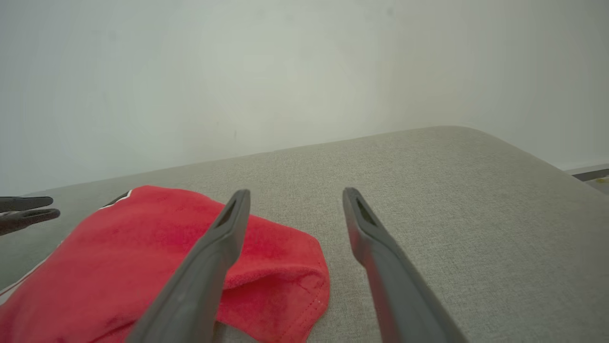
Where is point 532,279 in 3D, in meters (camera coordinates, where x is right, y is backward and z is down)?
(0.173, -0.169, 0.069)

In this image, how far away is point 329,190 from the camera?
29.1cm

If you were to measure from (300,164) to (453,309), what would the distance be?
263 mm

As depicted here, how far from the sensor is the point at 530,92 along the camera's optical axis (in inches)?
21.83

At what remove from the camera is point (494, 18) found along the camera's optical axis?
0.477m

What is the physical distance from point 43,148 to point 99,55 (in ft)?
1.036

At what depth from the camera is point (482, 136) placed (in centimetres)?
40.2

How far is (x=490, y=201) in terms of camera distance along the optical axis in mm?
244

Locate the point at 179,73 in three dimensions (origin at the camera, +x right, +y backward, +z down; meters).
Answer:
(-0.277, -0.507, -0.256)

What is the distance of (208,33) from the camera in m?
0.474

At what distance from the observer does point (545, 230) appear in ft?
0.671

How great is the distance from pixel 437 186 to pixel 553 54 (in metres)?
0.583

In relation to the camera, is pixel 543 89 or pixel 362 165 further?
pixel 543 89

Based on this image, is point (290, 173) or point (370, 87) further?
point (370, 87)

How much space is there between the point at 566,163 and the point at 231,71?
3.168 feet

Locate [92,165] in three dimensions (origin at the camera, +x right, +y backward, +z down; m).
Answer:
(-0.564, -0.603, -0.063)

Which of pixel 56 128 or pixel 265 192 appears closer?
pixel 265 192

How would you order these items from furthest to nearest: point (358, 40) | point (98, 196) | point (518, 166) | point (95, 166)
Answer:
1. point (95, 166)
2. point (358, 40)
3. point (98, 196)
4. point (518, 166)

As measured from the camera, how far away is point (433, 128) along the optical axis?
1.499ft

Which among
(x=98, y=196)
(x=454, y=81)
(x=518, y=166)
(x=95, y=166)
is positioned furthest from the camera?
(x=95, y=166)

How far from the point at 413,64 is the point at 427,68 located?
0.033 m

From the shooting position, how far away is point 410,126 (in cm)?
58.9

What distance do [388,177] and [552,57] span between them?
0.602m
